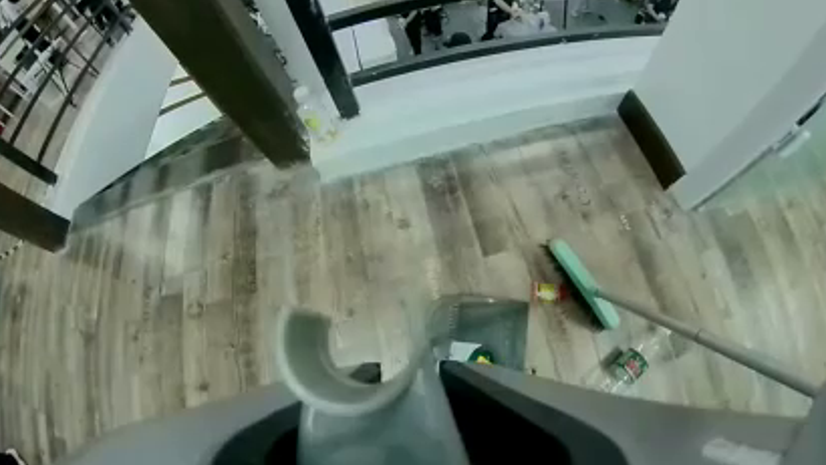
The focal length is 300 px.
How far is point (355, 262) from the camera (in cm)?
83.5
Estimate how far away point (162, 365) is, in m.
0.787
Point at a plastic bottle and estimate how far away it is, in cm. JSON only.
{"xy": [319, 121], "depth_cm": 79.9}
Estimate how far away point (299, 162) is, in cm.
98.6
